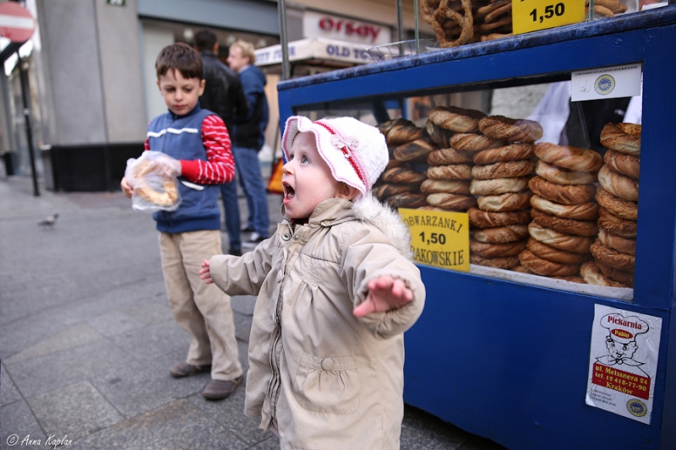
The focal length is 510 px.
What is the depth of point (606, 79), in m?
1.552
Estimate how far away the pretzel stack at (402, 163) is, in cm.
224.4
